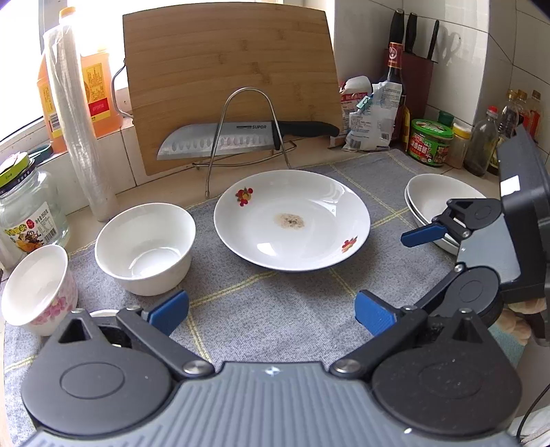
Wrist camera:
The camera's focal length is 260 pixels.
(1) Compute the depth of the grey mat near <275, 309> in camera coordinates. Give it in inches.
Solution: approx. 9.4 in
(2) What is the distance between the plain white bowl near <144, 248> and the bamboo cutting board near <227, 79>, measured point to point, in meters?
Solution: approx. 0.254 m
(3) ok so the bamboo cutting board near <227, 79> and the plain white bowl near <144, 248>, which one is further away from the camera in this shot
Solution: the bamboo cutting board
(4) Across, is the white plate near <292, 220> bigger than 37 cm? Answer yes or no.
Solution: no
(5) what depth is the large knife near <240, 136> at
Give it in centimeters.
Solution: approx. 35.2 cm
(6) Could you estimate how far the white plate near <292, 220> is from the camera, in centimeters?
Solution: approx. 31.8 cm
